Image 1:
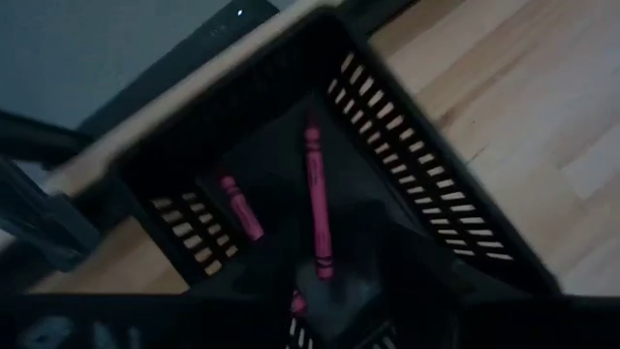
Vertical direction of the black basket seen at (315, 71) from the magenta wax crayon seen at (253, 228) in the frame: up
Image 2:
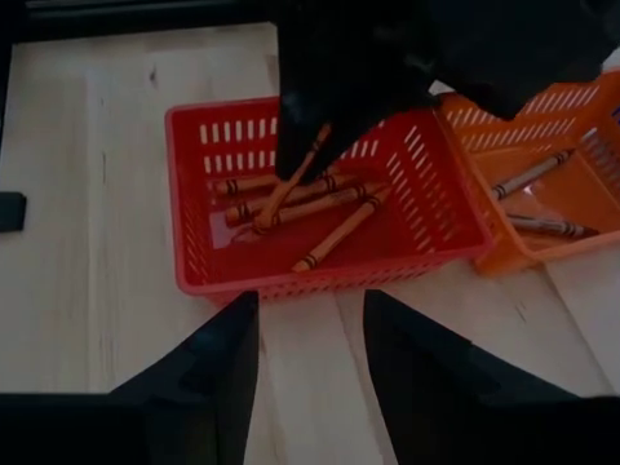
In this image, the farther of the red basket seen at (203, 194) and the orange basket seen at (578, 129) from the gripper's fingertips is the orange basket.
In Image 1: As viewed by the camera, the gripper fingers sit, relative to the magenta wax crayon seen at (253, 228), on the right.
